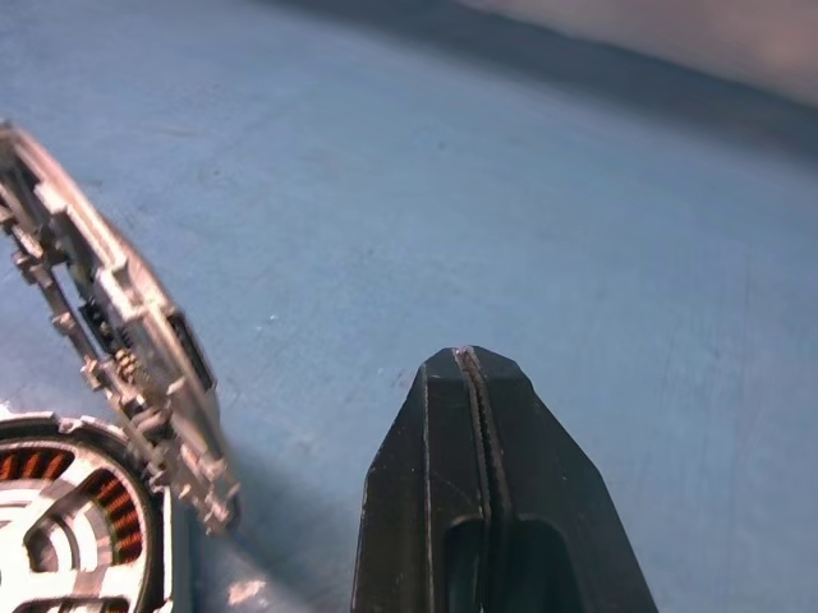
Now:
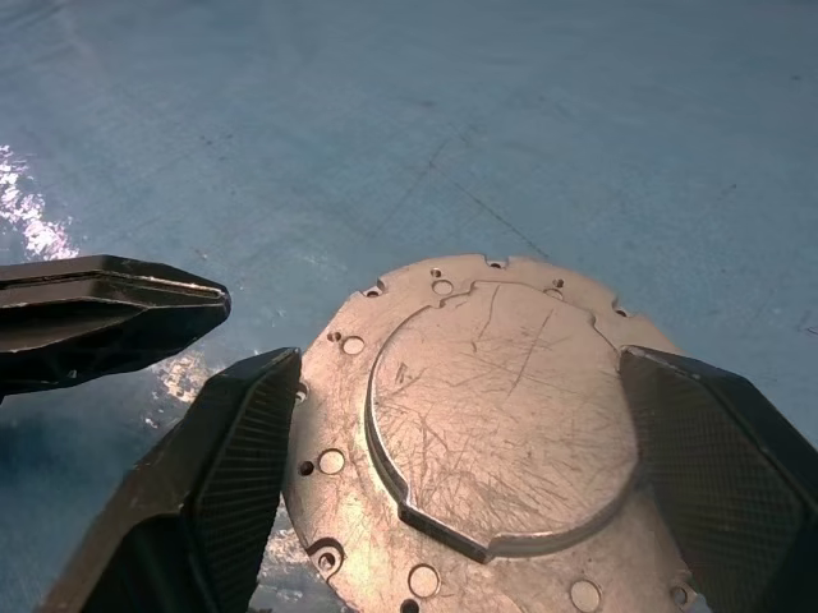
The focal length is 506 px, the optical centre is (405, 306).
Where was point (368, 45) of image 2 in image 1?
[37, 106]
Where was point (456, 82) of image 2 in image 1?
[127, 147]
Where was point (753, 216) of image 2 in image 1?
[371, 265]
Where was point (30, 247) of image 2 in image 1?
out of view
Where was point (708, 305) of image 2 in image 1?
[319, 354]
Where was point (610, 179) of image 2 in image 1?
[256, 241]
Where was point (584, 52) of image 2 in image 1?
[257, 114]
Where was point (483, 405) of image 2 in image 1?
out of view
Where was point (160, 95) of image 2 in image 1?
out of view
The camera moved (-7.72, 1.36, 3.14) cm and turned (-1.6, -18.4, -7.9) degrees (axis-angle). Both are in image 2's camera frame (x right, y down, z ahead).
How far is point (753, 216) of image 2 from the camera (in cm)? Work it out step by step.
Same point in image 1: (371, 265)
Lens distortion: small
Corrected for the turn = (371, 265) rotated by (1.6, 18.4, 7.9) degrees = (543, 256)
Parallax in x = 543 - 753 = -210 px
Pixels from centre = 543 - 405 = 138 px
Depth = (focal length * move right - pixels from centre * move ahead) / parallax = (506 * (-7.72) - 138 * 3.14) / (-210) = (-3906.32 - 433.32) / (-210) = -4339.64 / (-210) = 20.7 cm
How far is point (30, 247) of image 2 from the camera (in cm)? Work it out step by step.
Same point in image 1: out of view, so can't triangulate
Depth ~ 22.4 cm
